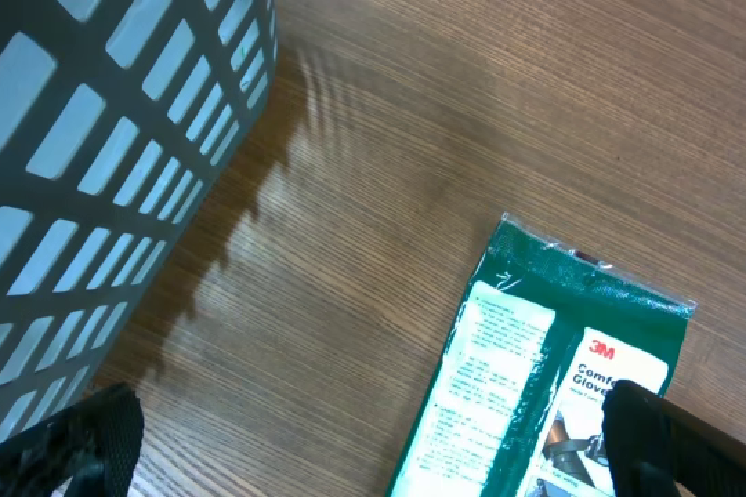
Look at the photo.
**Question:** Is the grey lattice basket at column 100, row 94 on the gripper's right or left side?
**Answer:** left

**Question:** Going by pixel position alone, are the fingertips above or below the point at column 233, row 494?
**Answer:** above

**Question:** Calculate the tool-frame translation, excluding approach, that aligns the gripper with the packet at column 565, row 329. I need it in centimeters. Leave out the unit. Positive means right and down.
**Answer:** [+11.4, +8.9]

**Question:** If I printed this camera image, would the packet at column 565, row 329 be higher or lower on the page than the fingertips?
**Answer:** higher

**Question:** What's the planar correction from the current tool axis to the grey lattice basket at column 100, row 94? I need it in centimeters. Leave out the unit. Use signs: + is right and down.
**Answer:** [-7.5, -5.7]

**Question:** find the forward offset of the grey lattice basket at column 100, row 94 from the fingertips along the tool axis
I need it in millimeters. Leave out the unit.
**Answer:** 57

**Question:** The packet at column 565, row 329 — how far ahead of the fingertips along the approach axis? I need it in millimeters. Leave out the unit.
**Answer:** 150

